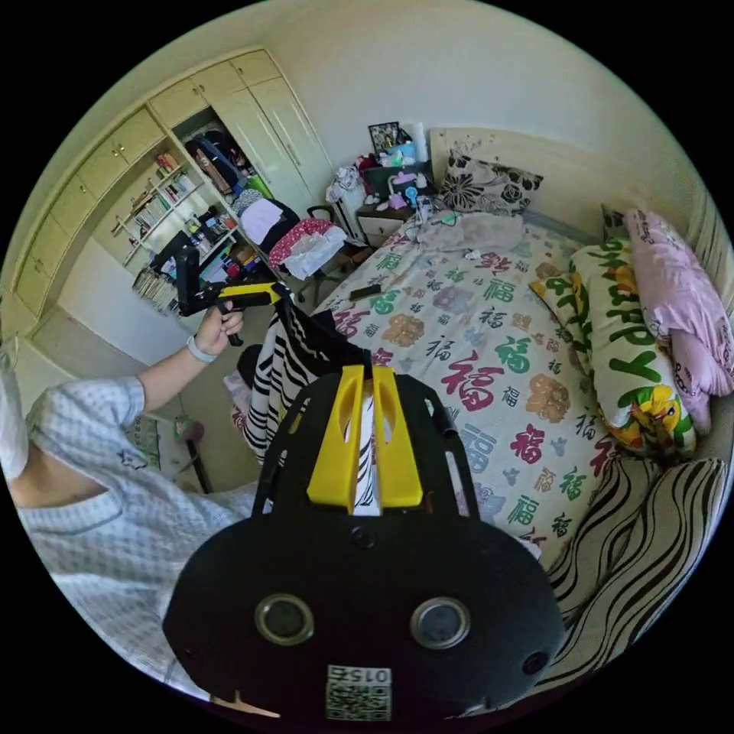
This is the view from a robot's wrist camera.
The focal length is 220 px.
farther item, pixel column 212, row 370 vs pixel column 293, row 220:
Pixel column 212, row 370.
camera-to-pixel column 203, row 238 distance:
1.7 m.
pixel column 303, row 225 ↔ pixel column 284, row 242 distance:
0.3 m.
